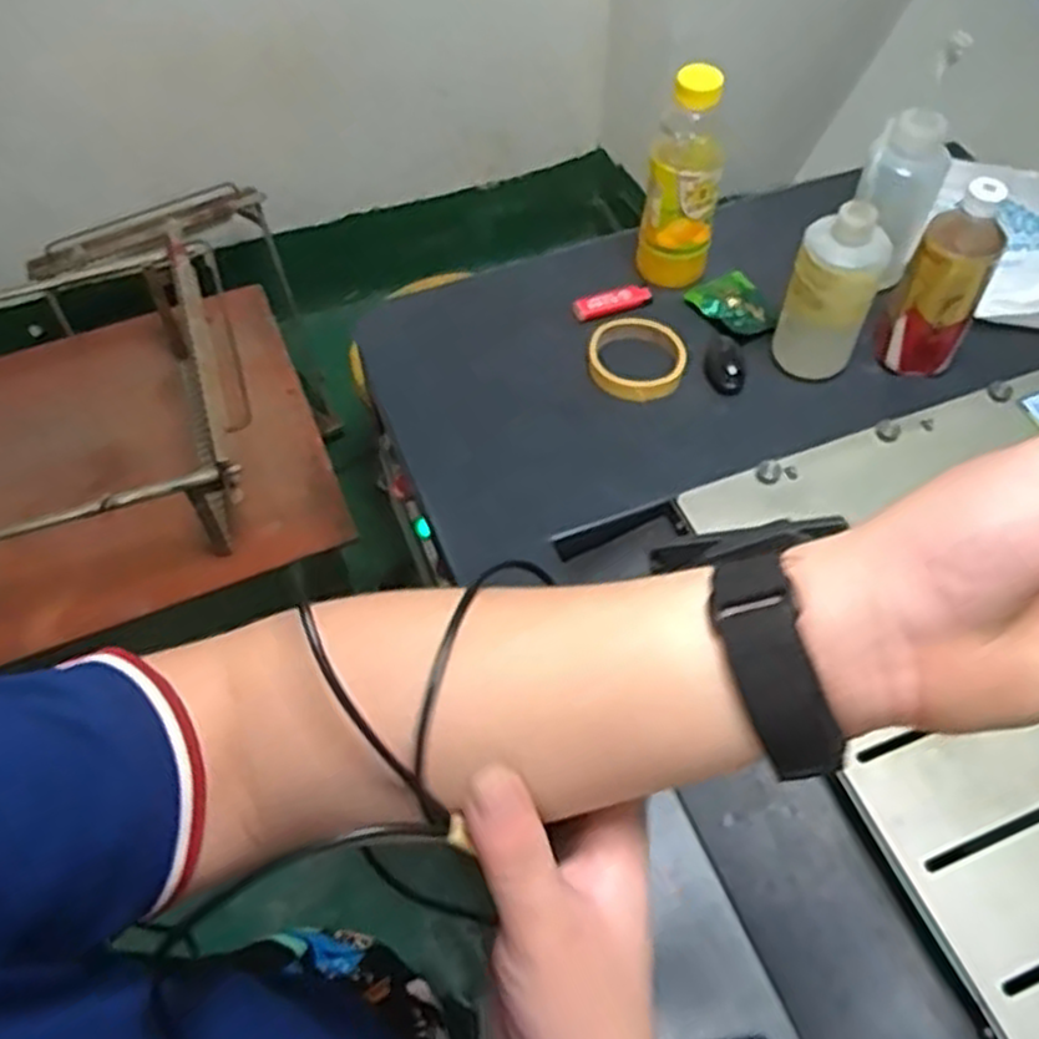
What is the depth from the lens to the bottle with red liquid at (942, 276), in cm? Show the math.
Edges: (997, 179), (898, 375)
True size across the view ≈ 19.3 cm
Size in the image = sqrt((997 - 898)^2 + (375 - 179)^2) = 220 px
Focal length ≈ 900 px
Depth = focal length * true size / size in the image = 900 * 19.3 / 220 = 79.0 cm
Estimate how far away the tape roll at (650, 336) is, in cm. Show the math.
Edges: (586, 360), (687, 360)
True size across the view ≈ 9.7 cm
Size in the image = 687 - 586 = 101 px
Depth = focal length * true size / size in the image = 900 * 9.7 / 101 = 86.4 cm
